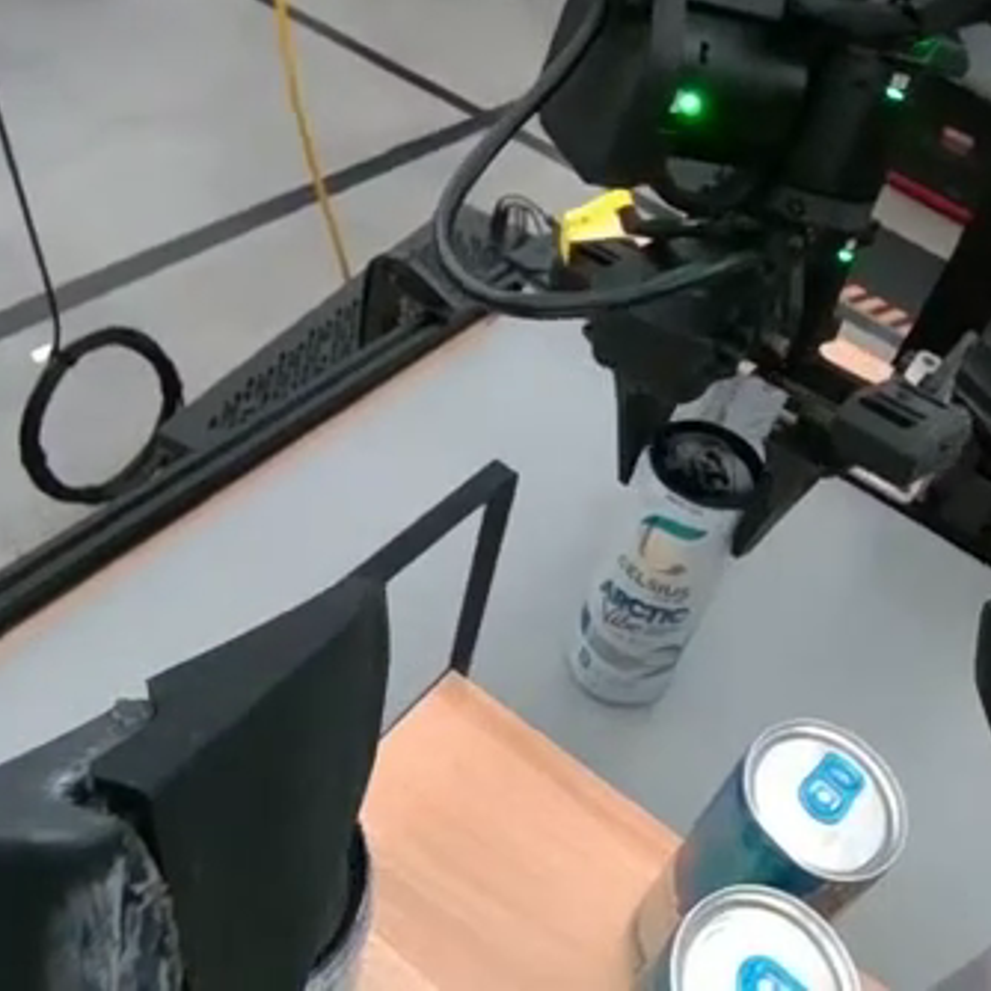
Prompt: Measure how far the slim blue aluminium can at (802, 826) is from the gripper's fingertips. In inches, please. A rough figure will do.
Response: 8

